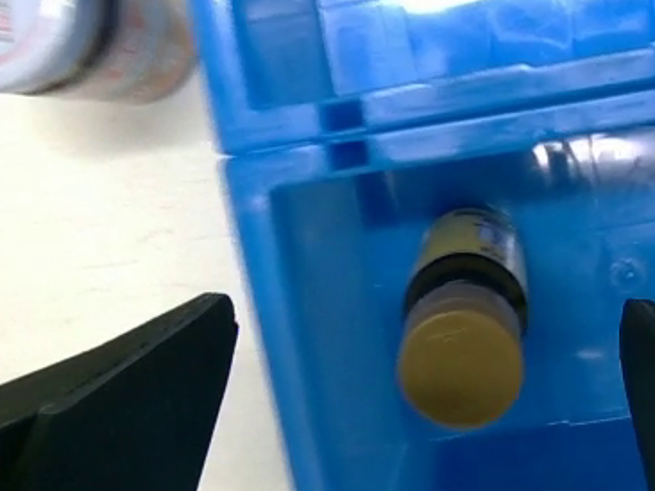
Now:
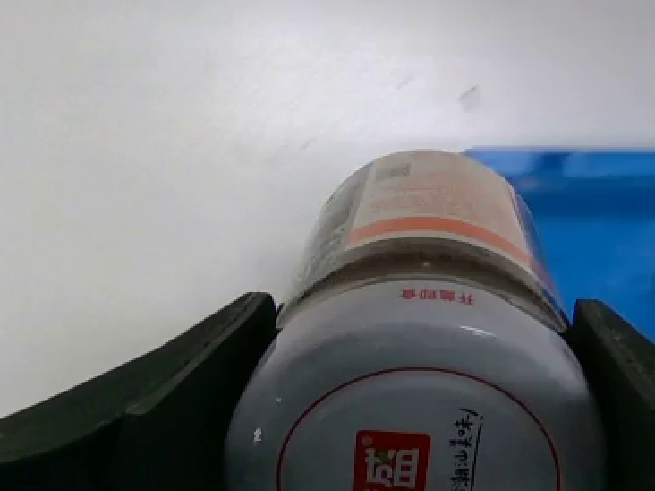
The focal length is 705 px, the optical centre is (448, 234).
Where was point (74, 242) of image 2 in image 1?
out of view
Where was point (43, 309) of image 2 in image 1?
out of view
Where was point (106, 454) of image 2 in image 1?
on the gripper
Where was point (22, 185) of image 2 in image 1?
out of view
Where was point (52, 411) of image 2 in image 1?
on the gripper
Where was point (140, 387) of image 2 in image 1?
on the gripper
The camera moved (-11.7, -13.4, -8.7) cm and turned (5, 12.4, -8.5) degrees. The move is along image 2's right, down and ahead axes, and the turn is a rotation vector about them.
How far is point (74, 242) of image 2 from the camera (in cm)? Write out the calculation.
Match in image 1: out of view, so can't triangulate
Depth ~ 34.1 cm
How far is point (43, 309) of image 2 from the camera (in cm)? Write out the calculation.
Match in image 1: out of view, so can't triangulate
Depth ~ 34.1 cm
